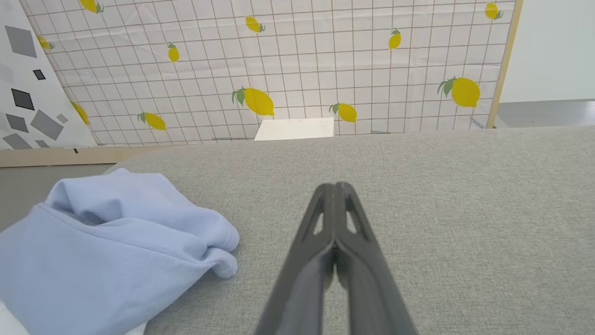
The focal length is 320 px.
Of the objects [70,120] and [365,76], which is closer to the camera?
[365,76]

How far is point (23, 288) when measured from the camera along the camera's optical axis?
0.694 ft

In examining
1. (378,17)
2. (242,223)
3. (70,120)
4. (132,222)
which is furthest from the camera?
(70,120)

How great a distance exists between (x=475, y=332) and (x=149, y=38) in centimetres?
96.1

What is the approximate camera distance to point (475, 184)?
0.314 meters

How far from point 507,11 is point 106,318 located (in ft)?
3.121

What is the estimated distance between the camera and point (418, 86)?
869 millimetres

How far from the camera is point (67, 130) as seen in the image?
1083mm

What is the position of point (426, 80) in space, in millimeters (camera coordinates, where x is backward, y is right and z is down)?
(-855, 355, -242)

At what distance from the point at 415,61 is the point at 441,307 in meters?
0.755

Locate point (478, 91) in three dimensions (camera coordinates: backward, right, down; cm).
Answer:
(-85.8, 50.7, -21.4)

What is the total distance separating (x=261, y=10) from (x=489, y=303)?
799mm

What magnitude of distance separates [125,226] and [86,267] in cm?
3.2

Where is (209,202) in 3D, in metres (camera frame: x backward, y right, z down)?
(-0.349, -0.094, 0.037)

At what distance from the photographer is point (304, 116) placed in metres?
0.963

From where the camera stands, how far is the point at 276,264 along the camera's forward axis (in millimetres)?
266

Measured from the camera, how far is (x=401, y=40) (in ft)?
2.639

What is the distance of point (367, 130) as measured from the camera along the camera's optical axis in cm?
96.1

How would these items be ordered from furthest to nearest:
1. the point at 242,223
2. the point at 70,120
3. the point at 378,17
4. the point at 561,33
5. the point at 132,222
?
1. the point at 70,120
2. the point at 561,33
3. the point at 378,17
4. the point at 242,223
5. the point at 132,222

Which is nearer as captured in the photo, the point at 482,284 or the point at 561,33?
the point at 482,284

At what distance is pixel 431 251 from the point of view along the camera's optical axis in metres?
0.253

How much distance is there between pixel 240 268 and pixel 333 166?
162 millimetres

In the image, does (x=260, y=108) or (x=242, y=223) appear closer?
(x=242, y=223)
